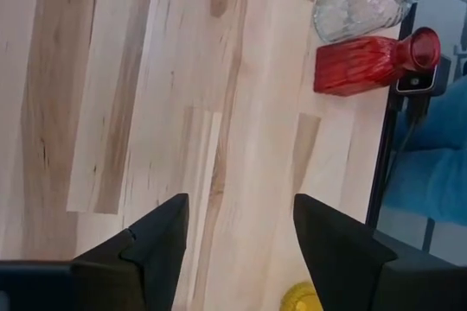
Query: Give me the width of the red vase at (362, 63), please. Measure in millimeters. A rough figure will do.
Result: About 49 millimeters.
